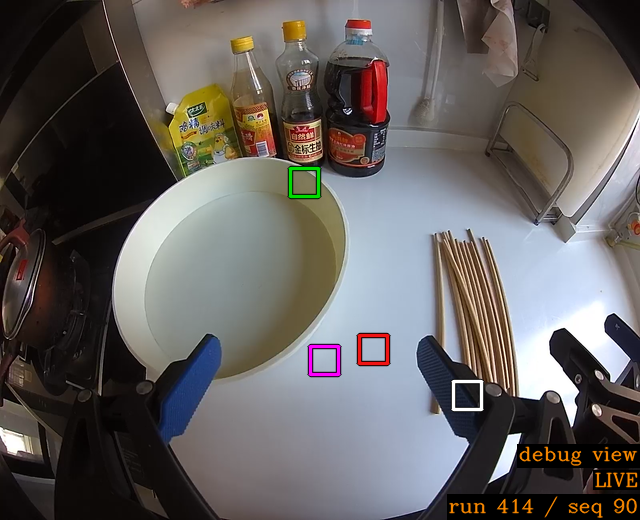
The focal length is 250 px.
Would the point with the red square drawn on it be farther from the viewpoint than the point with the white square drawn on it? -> yes
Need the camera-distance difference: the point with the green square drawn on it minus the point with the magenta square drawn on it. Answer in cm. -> 4.4
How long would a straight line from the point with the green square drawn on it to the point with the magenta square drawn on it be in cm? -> 21.2
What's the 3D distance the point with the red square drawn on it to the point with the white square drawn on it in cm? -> 19.4
